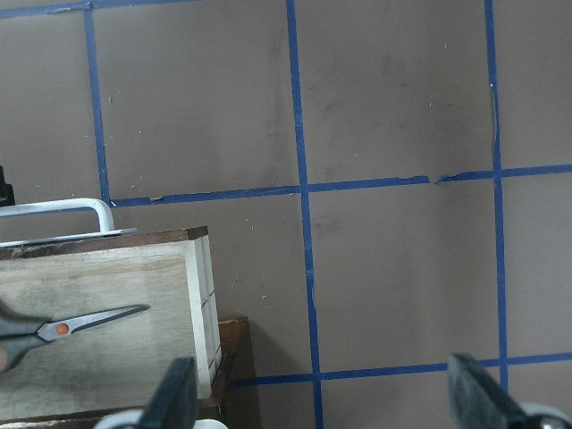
Query: How far forward along the approach axis does the handle @ (14, 348) sit relative to the gripper's fingertips? Answer in cm.
Result: ~20.9 cm
Query: In image terms, is the handle @ (14, 348) left of the end effector? Return a boolean.
Result: true
